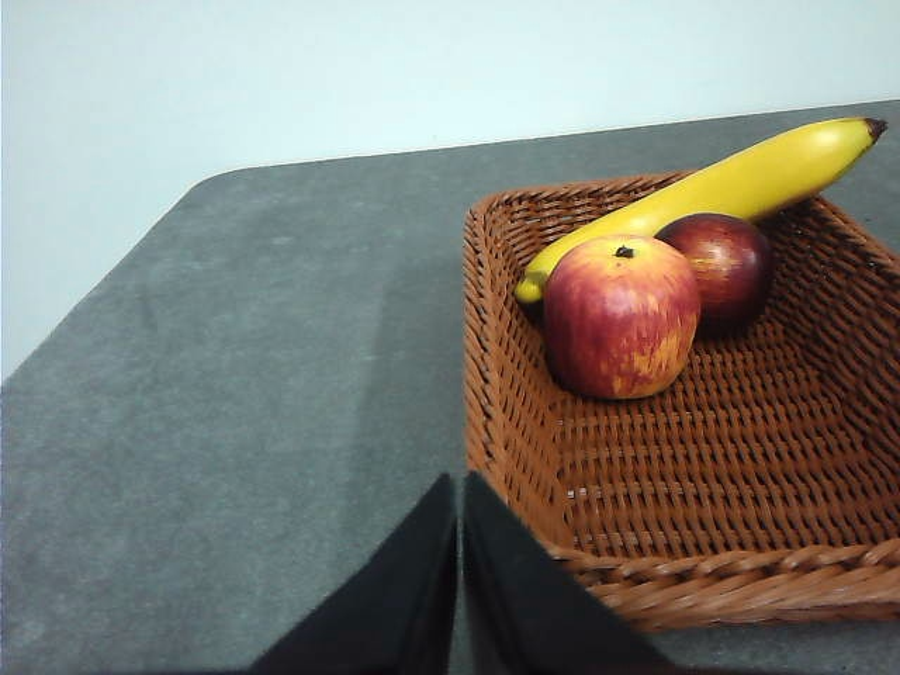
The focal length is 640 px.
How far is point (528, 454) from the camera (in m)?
0.240
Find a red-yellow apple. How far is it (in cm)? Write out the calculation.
Position in the image: (620, 294)
Edges: (621, 236), (621, 398)
Size in pixels = 398 - 236 = 162 px
Real size ≈ 7.3 cm
Depth = focal length * real size / size in pixels = 640 * 7.3 / 162 = 28.8 cm
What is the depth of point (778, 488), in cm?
25.1
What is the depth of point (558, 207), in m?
0.393
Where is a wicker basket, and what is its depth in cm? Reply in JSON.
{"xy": [729, 498], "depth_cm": 24.9}
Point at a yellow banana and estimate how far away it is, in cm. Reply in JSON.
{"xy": [782, 169], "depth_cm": 33.0}
